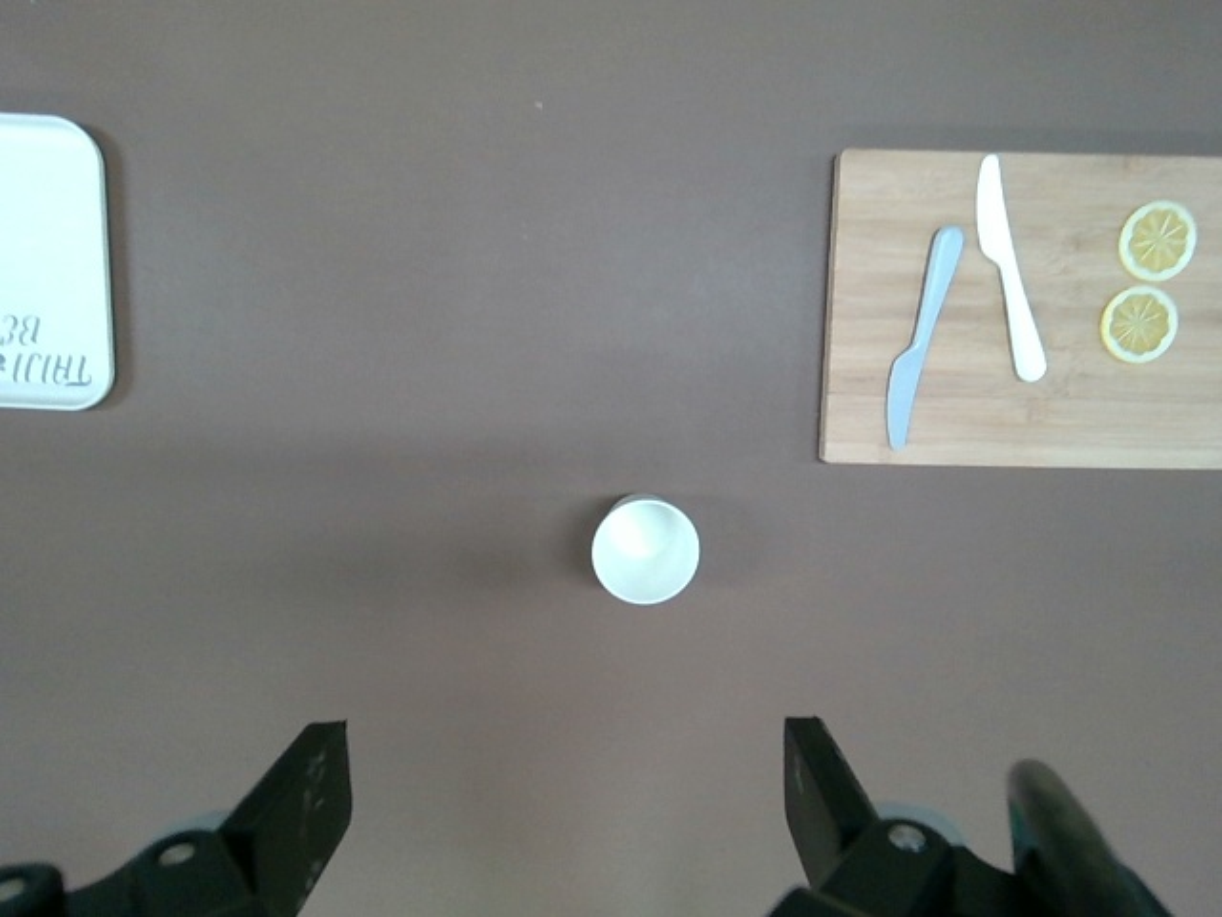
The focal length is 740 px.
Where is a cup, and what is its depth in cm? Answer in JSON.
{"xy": [648, 547], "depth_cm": 54.0}
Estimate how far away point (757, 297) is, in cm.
58.0
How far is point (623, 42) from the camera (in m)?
0.553
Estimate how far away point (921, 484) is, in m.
0.601
